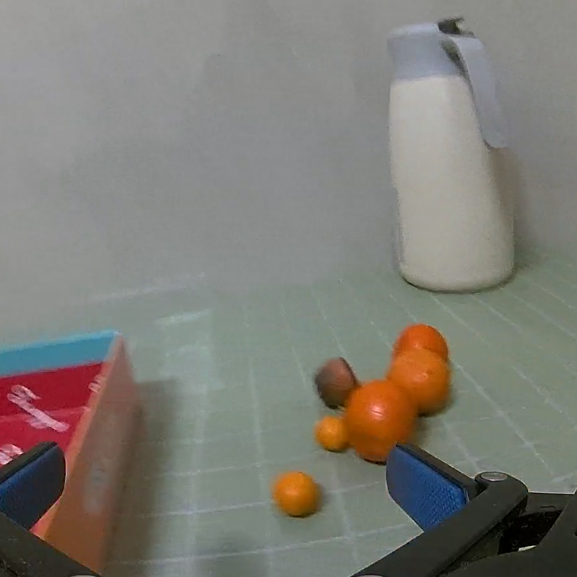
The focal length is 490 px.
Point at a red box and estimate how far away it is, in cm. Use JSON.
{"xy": [18, 413], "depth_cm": 35.7}
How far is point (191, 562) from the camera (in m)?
0.206
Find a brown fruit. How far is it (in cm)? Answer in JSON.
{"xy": [335, 381], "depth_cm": 29.5}
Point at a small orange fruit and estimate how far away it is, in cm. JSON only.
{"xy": [295, 493], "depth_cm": 21.8}
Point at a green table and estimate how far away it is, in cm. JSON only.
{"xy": [557, 400], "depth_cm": 25.5}
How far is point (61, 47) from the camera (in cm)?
49.3
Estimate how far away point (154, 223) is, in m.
0.563
